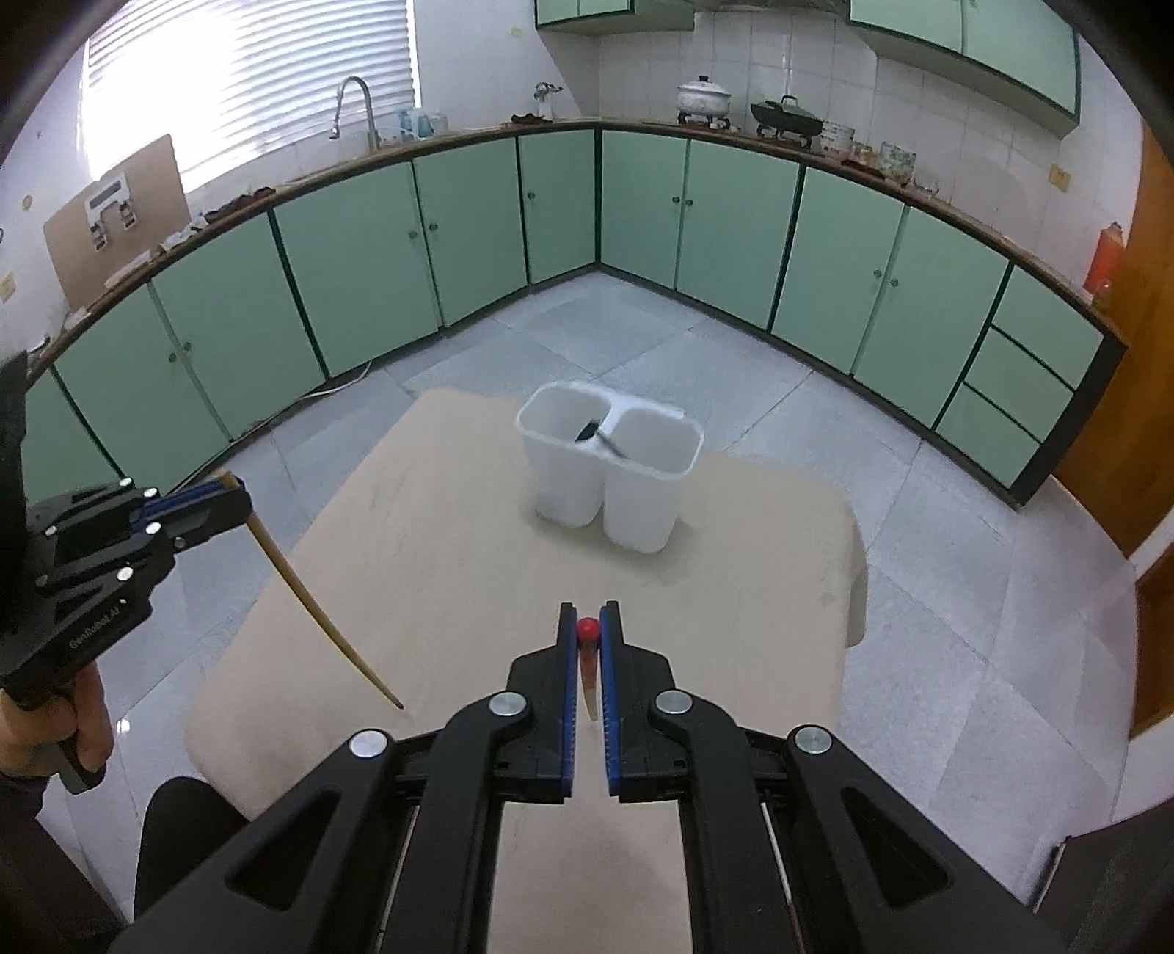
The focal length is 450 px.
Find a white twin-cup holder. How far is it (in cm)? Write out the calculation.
Location: (629, 468)
Edges: (522, 434), (680, 488)
Apparent size = √((680 − 522)² + (488 − 434)²) = 167 px
Real size ≈ 13.6 cm
Distance = focal length × real size ÷ apparent size = 450 × 13.6 ÷ 167 = 36.6 cm
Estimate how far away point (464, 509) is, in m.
0.470
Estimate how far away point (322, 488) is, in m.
1.166
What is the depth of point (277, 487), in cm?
116.9
